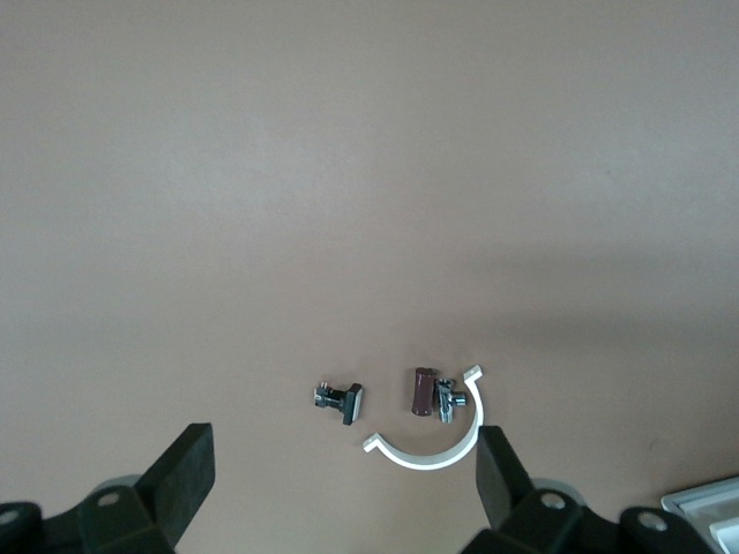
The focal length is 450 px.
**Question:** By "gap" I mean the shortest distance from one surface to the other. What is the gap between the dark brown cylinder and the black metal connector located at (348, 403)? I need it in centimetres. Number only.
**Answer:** 6.9

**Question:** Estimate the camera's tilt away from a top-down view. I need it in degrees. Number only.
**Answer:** 9

